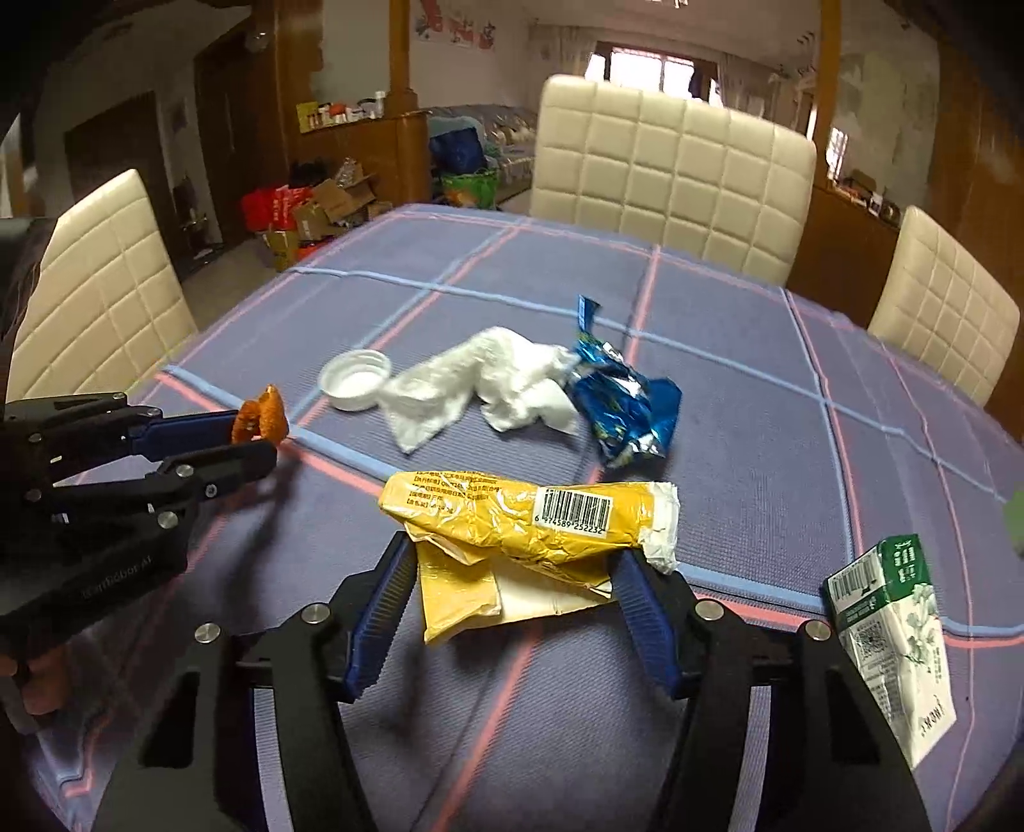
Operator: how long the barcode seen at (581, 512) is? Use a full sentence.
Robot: The real-world length of the barcode seen at (581, 512) comes to approximately 0.020 meters.
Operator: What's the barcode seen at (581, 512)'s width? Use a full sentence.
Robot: The breadth of the barcode seen at (581, 512) is about 0.011 meters.
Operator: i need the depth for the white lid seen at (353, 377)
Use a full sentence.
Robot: From where the picture was taken, the white lid seen at (353, 377) is about 0.201 meters away.
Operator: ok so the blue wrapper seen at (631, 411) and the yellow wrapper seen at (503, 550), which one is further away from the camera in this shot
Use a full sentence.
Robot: Of the blue wrapper seen at (631, 411) and the yellow wrapper seen at (503, 550), the one with the larger depth is the blue wrapper.
